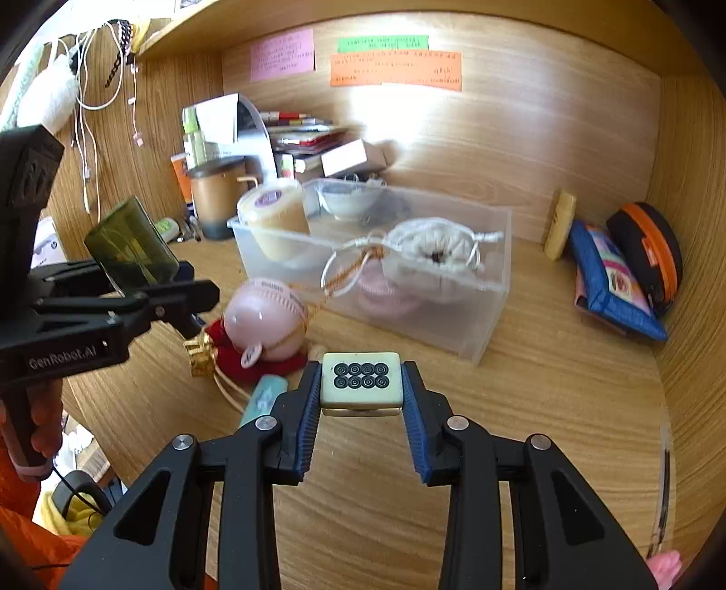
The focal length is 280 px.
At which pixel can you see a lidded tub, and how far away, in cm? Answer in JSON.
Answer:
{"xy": [275, 218], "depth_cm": 23.1}

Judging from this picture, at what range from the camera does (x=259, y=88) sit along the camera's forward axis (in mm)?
397

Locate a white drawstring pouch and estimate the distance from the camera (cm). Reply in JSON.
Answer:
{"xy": [436, 254], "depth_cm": 18.6}

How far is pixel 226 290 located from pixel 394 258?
19.9cm

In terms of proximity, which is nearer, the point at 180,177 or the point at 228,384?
the point at 228,384

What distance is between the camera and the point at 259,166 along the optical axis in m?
0.367

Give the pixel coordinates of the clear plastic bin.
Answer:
(492, 318)

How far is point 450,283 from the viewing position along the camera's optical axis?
0.575 ft

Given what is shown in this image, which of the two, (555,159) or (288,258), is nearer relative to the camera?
(288,258)

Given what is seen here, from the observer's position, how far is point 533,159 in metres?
0.304

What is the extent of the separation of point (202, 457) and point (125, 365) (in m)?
0.228

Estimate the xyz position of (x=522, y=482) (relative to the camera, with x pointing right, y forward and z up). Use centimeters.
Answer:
(4.7, 5.8, -5.2)

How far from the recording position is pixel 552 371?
19.5cm

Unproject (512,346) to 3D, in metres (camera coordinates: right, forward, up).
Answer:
(0.136, 0.219, -0.039)

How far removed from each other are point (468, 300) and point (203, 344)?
196 mm

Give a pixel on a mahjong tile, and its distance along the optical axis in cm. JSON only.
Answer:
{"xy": [362, 384], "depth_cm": 11.1}

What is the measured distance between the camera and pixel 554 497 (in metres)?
0.043

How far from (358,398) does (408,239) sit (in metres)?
0.125

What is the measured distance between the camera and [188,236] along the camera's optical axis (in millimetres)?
395

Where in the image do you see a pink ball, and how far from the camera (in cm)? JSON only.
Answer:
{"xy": [266, 318], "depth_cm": 17.7}

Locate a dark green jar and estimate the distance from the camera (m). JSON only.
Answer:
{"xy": [132, 248], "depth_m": 0.116}

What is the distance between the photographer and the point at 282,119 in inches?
15.12

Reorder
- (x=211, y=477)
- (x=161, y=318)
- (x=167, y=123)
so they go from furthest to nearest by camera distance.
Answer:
(x=167, y=123) > (x=161, y=318) > (x=211, y=477)
